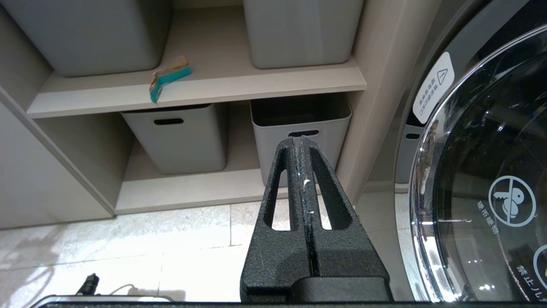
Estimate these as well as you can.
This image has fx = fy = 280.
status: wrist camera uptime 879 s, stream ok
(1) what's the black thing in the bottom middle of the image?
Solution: That's the gripper's own black finger assembly, with cutouts in it.
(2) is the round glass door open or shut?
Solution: It looks shut.
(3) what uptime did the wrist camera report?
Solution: The wrist camera reported an uptime of 879 s.
(4) What's the camera depth reading for the washing machine door at (482,171) (centimeters)? Leave out the unit.
Solution: 31.3
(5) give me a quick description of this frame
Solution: A black gripper points toward pale shelves holding grey bins, with a small teal and orange item on the upper shelf and a round, dark glass appliance door on the right.
